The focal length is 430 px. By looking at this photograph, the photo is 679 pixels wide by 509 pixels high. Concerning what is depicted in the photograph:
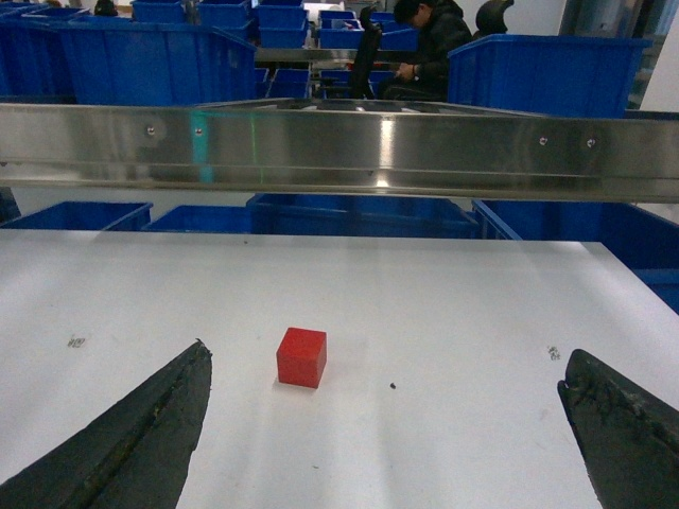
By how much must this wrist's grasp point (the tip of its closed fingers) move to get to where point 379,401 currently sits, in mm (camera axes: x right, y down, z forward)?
(17, 89, 251)

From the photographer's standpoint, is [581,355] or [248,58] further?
[248,58]

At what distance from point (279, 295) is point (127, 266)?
0.204 metres

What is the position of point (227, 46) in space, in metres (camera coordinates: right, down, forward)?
(-0.285, -0.520, 1.007)

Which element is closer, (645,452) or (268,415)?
(645,452)

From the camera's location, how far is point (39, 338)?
413mm

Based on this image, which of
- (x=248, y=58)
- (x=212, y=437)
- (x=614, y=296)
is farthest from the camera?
(x=248, y=58)

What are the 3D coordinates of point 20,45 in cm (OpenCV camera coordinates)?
(-68.0, -46.0, 88.8)

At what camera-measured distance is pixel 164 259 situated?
0.544 meters

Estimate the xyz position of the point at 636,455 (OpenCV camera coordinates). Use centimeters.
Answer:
(5.2, 3.5, 7.8)

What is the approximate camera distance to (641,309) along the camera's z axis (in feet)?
1.568

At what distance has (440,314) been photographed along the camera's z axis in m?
0.458

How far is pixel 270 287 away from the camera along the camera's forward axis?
1.625ft

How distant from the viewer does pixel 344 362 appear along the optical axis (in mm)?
389

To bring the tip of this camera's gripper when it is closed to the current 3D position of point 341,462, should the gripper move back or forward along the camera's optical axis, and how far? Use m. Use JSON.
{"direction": "forward", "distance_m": 0.204}

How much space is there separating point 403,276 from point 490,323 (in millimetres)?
121

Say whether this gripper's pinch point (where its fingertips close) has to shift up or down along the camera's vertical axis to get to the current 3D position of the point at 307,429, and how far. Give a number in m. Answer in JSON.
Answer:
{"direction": "down", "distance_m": 0.103}

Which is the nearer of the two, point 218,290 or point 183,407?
point 183,407

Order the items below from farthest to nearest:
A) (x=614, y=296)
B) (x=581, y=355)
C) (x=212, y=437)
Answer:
(x=614, y=296) > (x=212, y=437) > (x=581, y=355)

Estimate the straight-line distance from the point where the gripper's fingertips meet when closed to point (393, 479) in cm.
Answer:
23.1

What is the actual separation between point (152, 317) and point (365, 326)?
0.727 feet

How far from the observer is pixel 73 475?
0.203 feet

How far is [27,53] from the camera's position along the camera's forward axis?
901 mm

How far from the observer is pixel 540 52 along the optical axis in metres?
0.905

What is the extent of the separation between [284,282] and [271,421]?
0.200 meters

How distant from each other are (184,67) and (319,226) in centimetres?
46.2

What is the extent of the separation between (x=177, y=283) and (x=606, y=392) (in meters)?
0.483
